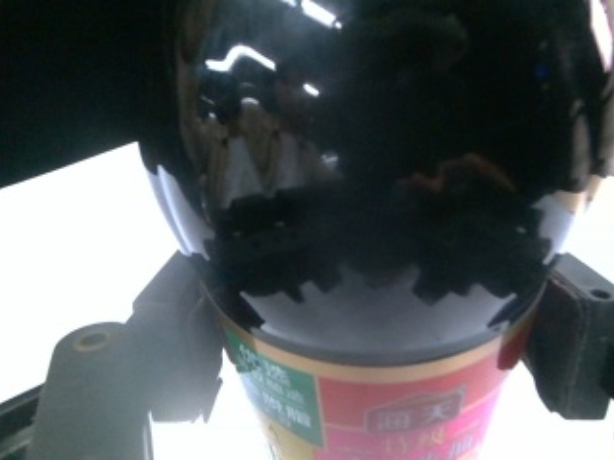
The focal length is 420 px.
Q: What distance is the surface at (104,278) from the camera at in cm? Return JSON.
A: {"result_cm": 27.5}
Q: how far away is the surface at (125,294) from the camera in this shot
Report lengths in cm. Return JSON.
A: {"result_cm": 26.0}
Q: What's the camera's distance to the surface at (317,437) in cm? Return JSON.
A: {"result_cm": 7.1}
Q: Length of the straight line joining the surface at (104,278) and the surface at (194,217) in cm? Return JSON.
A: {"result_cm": 25.3}
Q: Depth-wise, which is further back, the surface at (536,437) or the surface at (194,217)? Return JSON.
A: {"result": "surface at (536,437)"}
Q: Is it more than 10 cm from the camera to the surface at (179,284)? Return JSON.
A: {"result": false}
